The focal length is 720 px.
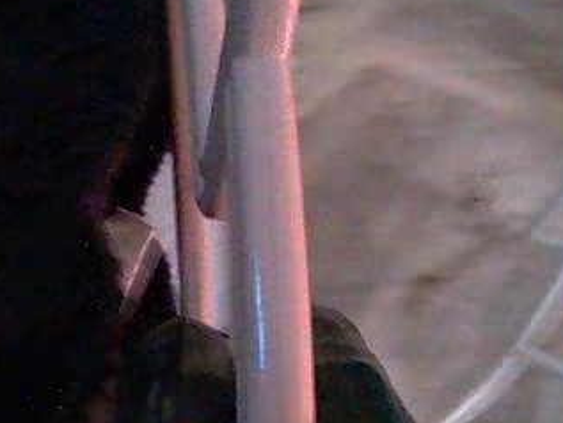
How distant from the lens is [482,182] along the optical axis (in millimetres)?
1291

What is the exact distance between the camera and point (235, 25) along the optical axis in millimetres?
74

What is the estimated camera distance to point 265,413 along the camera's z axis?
0.061 meters

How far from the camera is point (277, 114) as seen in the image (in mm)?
72

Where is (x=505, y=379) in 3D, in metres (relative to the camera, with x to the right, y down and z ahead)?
(0.298, 0.226, 0.991)

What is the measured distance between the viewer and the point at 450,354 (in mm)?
1004

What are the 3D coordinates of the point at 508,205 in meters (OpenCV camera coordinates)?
(0.372, -0.007, 1.255)

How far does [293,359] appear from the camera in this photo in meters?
0.063

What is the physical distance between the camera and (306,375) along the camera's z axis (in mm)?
63

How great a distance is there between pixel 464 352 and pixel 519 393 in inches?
3.39

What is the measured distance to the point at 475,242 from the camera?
3.859 feet

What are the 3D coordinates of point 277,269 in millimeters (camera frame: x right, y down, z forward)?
(0, 5, 65)

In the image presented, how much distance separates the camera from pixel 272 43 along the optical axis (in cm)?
7.4
